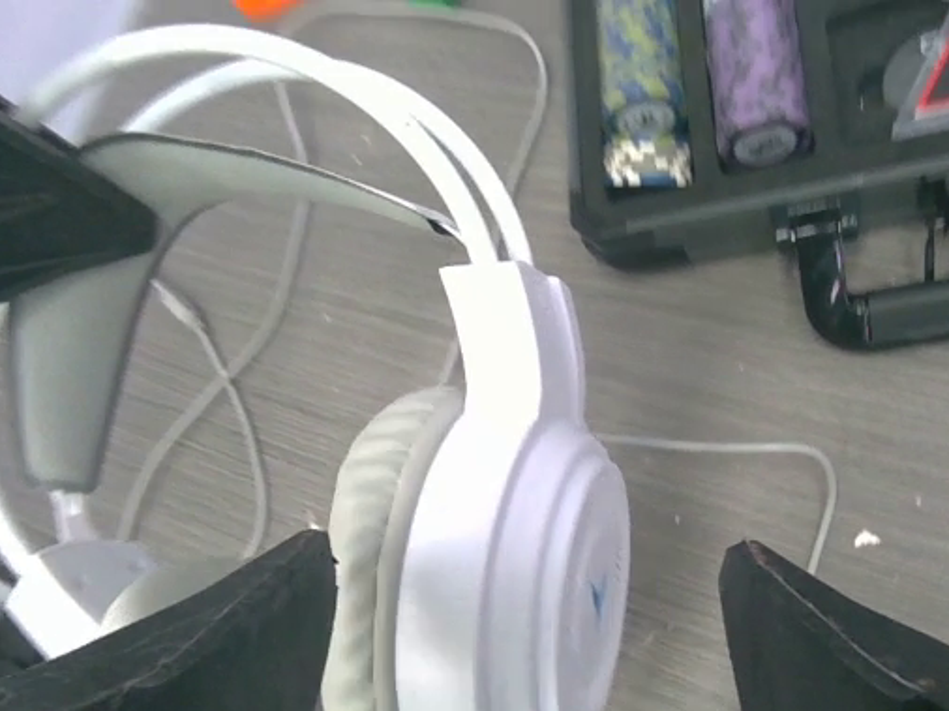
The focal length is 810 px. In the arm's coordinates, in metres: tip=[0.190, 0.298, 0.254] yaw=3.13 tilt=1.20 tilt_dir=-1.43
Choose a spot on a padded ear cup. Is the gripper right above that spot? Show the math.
Padded ear cup: pixel (394, 449)
Where the gripper would land: (581, 582)
Offset right in the image ≈ -0.038 m
Offset up in the image ≈ 0.030 m
Image right, in the arm's axes = (cos(yaw), sin(yaw)) = (cos(3.13), sin(3.13)) = (-1.000, 0.012)
Image up, in the arm's axes = (-sin(yaw), cos(yaw)) = (-0.012, -1.000)
Move = offset right * image right + offset up * image up = -0.038 * (-1.000, 0.012) + 0.030 * (-0.012, -1.000) = (0.038, -0.030) m
New position = tip + move = (0.190, 0.298) + (0.038, -0.030) = (0.228, 0.268) m
Length of the move = sqrt(0.038^2 + (-0.030)^2) = 0.048 m
Lined up (within 0.02 m)? 0.048 >= 0.02, so no
